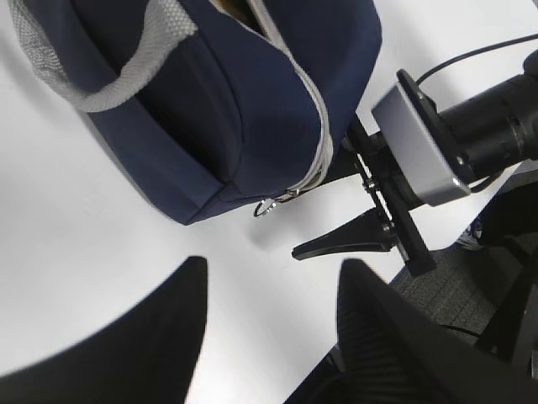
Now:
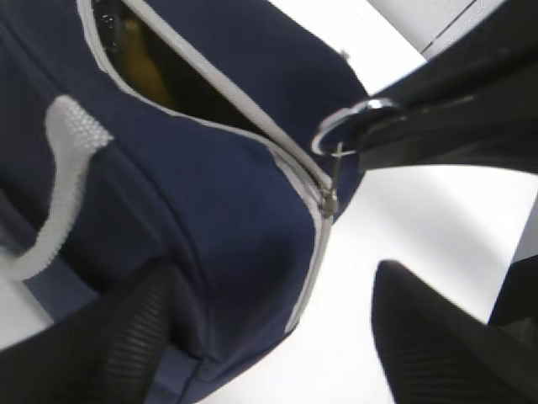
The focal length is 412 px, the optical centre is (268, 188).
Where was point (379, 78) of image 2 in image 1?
out of view
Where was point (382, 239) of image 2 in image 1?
hidden
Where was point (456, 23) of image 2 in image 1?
out of view
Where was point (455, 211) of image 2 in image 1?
hidden
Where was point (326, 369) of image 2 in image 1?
[328, 220]
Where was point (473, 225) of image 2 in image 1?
hidden
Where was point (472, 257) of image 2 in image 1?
hidden
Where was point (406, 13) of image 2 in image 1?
out of view
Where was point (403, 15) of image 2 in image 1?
out of view
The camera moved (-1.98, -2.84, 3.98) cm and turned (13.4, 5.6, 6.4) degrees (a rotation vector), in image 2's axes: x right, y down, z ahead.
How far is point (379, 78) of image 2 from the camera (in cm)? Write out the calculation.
Same point in image 1: out of view, so can't triangulate
Estimated depth ≈ 52.4 cm
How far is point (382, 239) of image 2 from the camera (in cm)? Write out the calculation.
Same point in image 1: hidden, so can't triangulate
Estimated depth ≈ 40.6 cm
